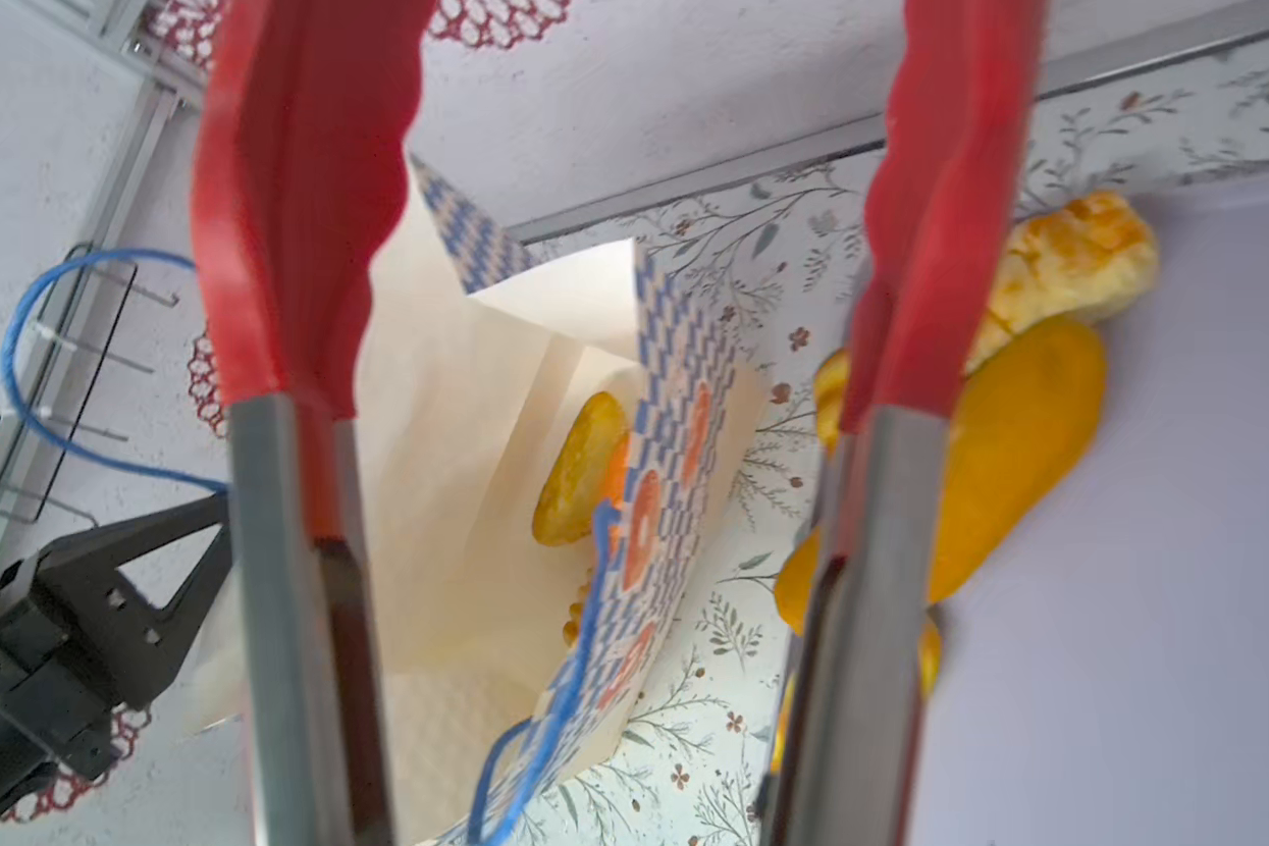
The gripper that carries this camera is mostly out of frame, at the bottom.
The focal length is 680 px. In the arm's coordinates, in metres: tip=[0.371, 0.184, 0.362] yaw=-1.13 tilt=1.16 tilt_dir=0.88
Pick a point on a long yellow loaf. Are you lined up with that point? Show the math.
Long yellow loaf: at (1004, 458)
Spot straight below the gripper: (1091, 825)
Gap right in the picture ~ 0.022 m, after correcting for the viewing angle (in raw pixels, the point is left of the landing spot)
Gap up in the picture ~ 0.145 m
Picture right, in the arm's axes = (cos(yaw), sin(yaw)) = (cos(-1.13), sin(-1.13)) = (0.427, -0.904)
Picture up, in the arm's axes = (-sin(yaw), cos(yaw)) = (0.904, 0.427)
Move = gap right * picture right + gap up * picture up = 0.022 * (0.427, -0.904) + 0.145 * (0.904, 0.427) = (0.140, 0.042) m
Goal = tip + move = (0.371, 0.184) + (0.140, 0.042) = (0.511, 0.226) m
Distance to move = sqrt(0.140**2 + 0.042**2) = 0.146 m
Lined up (within 0.02 m)? 0.146 >= 0.02, so no
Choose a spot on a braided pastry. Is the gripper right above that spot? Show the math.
Braided pastry: at (1080, 257)
Spot straight below the gripper: (1091, 825)
Gap right in the picture ~ 0.081 m
Gap up in the picture ~ 0.234 m
Picture right, in the arm's axes = (cos(yaw), sin(yaw)) = (cos(-1.13), sin(-1.13)) = (0.427, -0.904)
Picture up, in the arm's axes = (-sin(yaw), cos(yaw)) = (0.904, 0.427)
Move = gap right * picture right + gap up * picture up = 0.081 * (0.427, -0.904) + 0.234 * (0.904, 0.427) = (0.246, 0.027) m
Goal = tip + move = (0.371, 0.184) + (0.246, 0.027) = (0.617, 0.211) m
Distance to move = sqrt(0.246**2 + 0.027**2) = 0.247 m
Lined up (within 0.02 m)? 0.247 >= 0.02, so no
